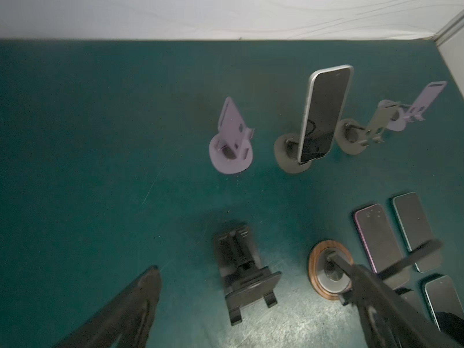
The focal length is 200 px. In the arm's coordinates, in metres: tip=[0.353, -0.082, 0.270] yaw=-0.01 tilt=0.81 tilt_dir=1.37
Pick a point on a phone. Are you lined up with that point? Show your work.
Phone: pixel (329, 81)
Where the gripper would land if it went straight down: (224, 250)
Error right in the image: about 0.126 m
Error up in the image: about 0.208 m
Image right, in the arm's axes = (cos(yaw), sin(yaw)) = (cos(-0.01), sin(-0.01)) = (1.000, -0.010)
Image up, in the arm's axes = (-sin(yaw), cos(yaw)) = (0.010, 1.000)
Move = error right * image right + error up * image up = 0.126 * (1.000, -0.010) + 0.208 * (0.010, 1.000) = (0.128, 0.207) m
Goal = tip + move = (0.353, -0.082) + (0.128, 0.207) = (0.481, 0.125) m
Distance to move = sqrt(0.128^2 + 0.207^2) = 0.243 m
Lined up (within 0.02 m)? 0.243 >= 0.02, so no
